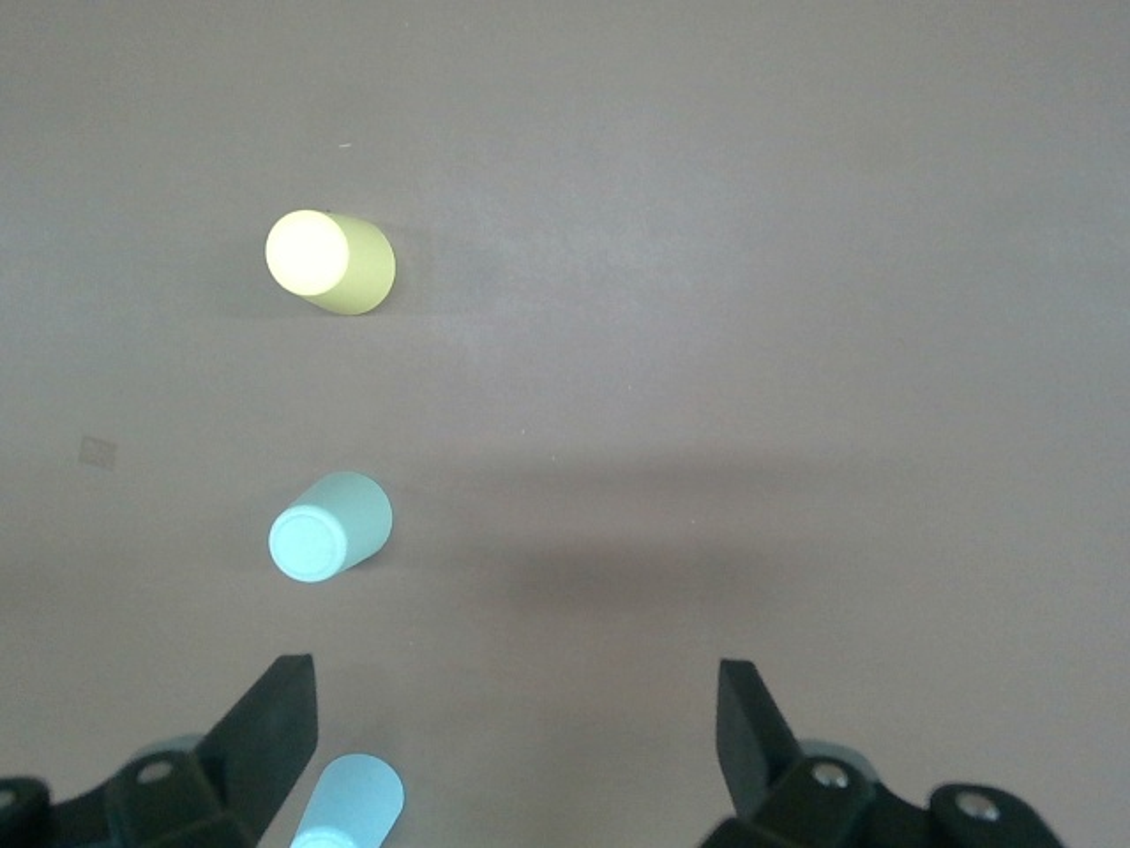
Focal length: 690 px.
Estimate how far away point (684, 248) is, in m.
0.528
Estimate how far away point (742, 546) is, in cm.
55.4
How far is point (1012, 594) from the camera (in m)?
0.553
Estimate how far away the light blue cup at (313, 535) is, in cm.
52.7
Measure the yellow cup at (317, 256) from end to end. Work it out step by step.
Real span ≈ 9.8 cm
Endpoints: (266, 239), (392, 281)
Apparent span = √((392 - 266)² + (281 - 239)²) = 133 px
